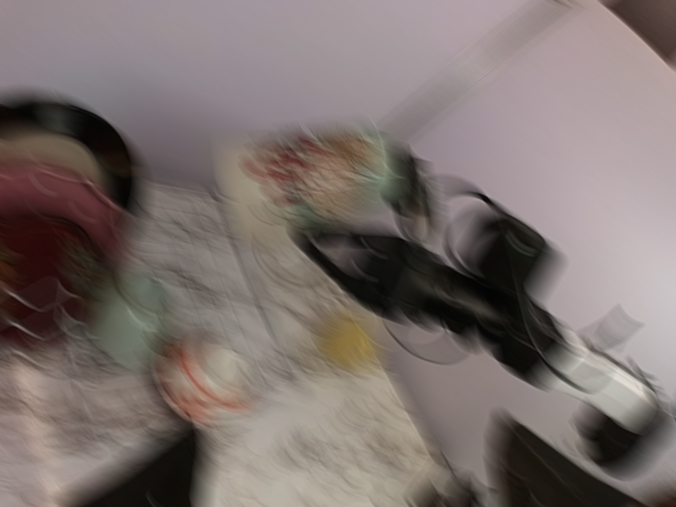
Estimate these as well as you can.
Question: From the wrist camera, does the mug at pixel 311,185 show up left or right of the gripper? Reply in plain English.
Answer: Going by the photo, left.

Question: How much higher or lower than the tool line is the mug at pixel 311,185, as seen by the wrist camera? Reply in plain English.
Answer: Roughly 0.028 metres up.

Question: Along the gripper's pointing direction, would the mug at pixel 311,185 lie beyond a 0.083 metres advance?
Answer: Yep

